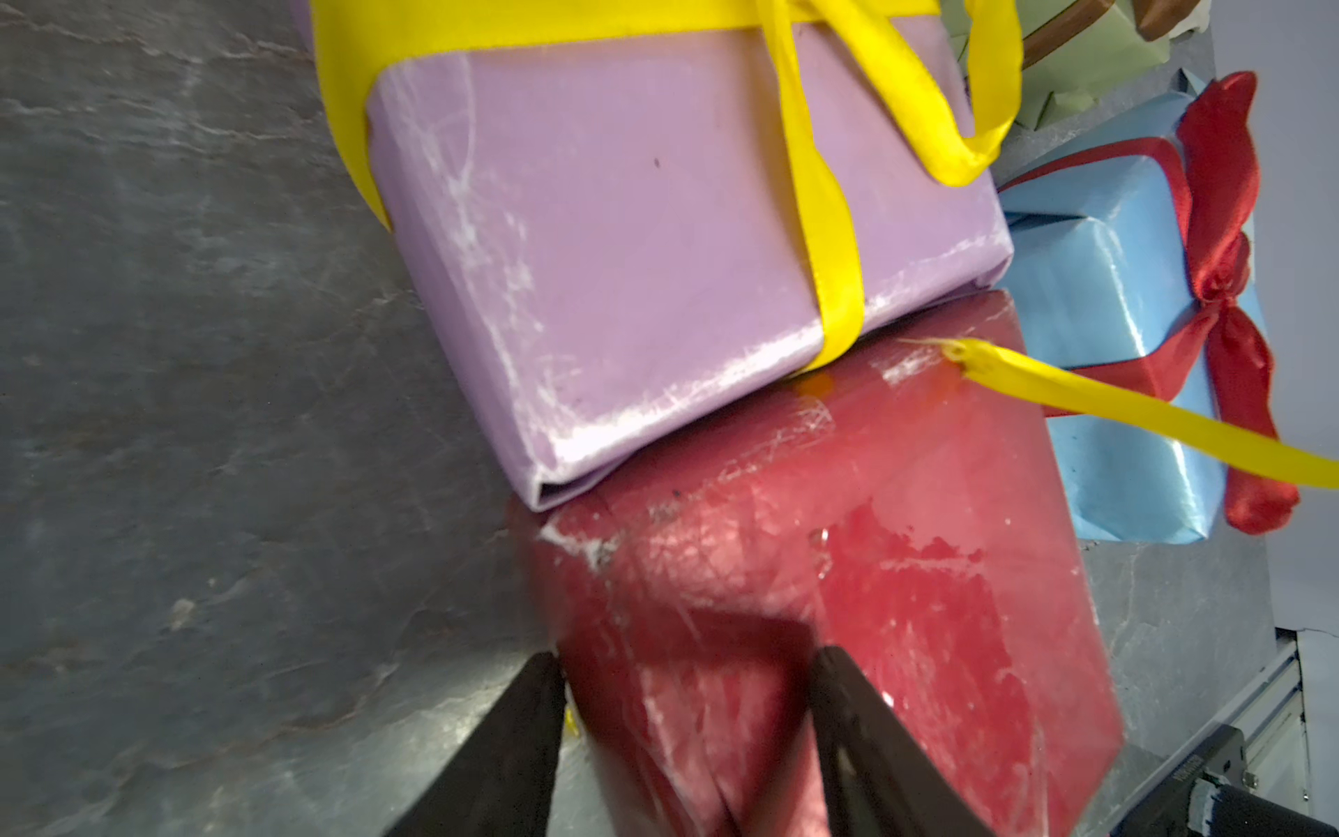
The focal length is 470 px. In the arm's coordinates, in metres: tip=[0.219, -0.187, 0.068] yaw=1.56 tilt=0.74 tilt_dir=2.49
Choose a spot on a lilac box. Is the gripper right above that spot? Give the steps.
Lilac box: at (653, 238)
Where the gripper would land: (675, 678)
Error right in the image ≈ -0.014 m
Error up in the image ≈ 0.078 m
Image right, in the arm's axes = (cos(yaw), sin(yaw)) = (cos(1.56), sin(1.56)) = (0.011, 1.000)
Image up, in the arm's axes = (-sin(yaw), cos(yaw)) = (-1.000, 0.011)
Move = error right × image right + error up × image up = -0.014 × (0.011, 1.000) + 0.078 × (-1.000, 0.011) = (-0.078, -0.013) m
Target = tip + move = (0.219, -0.187) + (-0.078, -0.013) = (0.141, -0.200) m
Distance to move = √((-0.078)² + (-0.013)²) = 0.079 m
Lined up (within 0.02 m)? 0.079 ≥ 0.02, so no
